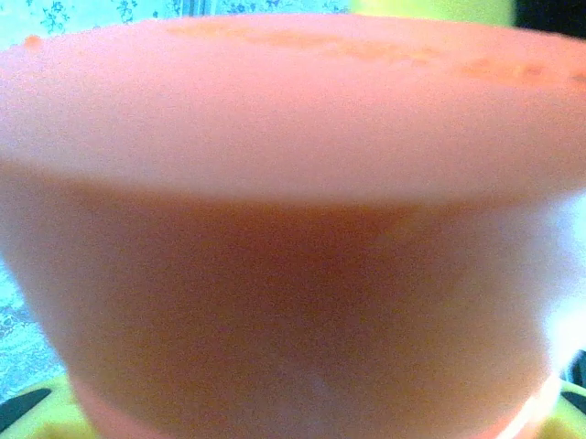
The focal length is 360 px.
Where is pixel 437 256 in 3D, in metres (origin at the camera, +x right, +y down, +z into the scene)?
(0.015, 0.004, 0.039)

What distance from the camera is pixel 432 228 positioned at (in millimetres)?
38

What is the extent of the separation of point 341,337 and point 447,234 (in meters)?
0.016

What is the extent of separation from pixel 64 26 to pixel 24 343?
0.385 meters

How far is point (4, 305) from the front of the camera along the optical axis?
0.298m

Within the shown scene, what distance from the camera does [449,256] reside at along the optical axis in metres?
0.039

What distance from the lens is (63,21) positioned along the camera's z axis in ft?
1.448

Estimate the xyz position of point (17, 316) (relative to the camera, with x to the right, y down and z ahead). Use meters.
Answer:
(-0.233, 0.081, 0.295)

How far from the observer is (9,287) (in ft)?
1.013

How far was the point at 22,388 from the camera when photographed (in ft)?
0.870

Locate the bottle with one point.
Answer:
[293,230]

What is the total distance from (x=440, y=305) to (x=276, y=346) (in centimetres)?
1.9

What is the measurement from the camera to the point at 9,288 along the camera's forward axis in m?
0.308

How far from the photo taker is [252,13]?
0.606 metres
